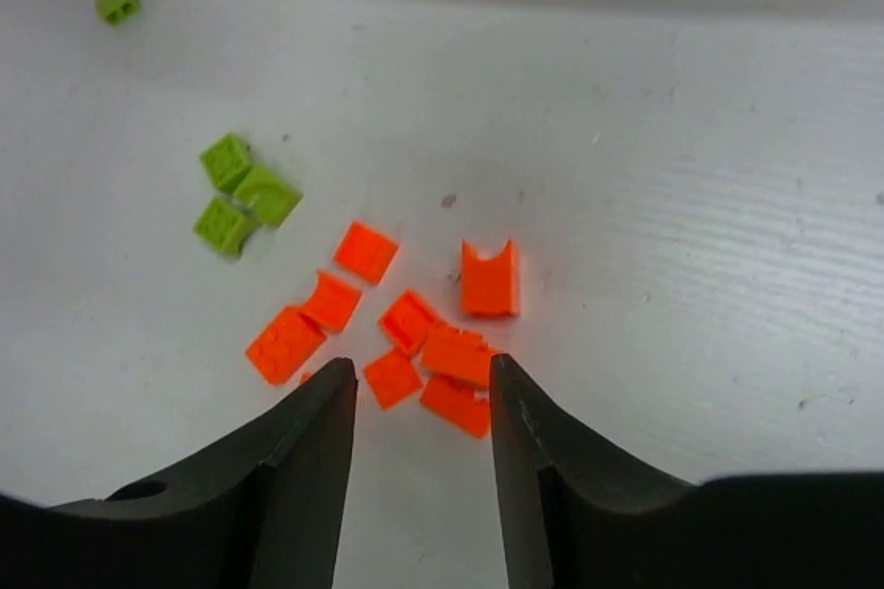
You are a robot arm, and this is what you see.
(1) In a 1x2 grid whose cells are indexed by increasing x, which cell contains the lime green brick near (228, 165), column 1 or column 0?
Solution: column 0
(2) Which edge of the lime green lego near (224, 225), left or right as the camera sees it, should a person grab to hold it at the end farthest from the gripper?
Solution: left
